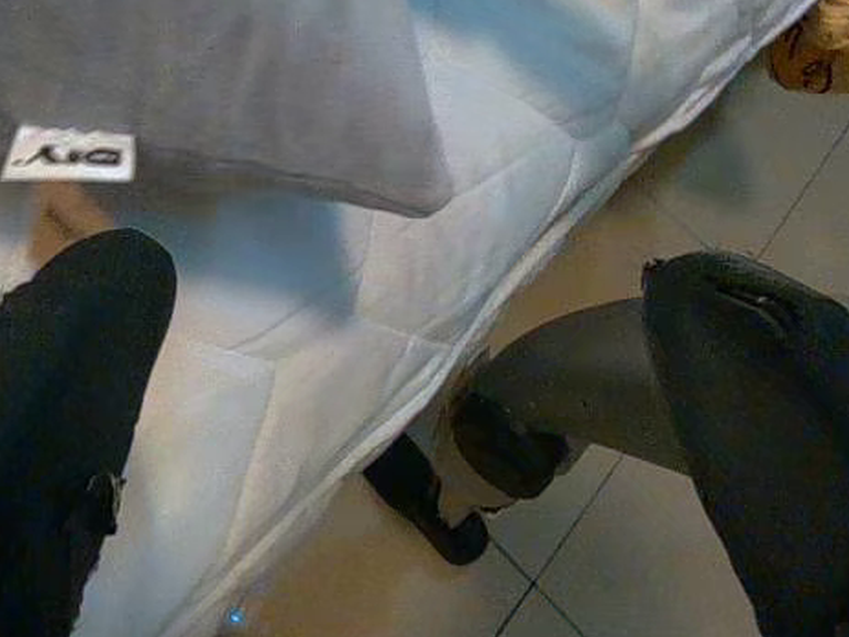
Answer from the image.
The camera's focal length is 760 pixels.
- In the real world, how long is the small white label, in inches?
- About 1.0 inches
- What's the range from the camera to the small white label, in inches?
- About 6.3 inches
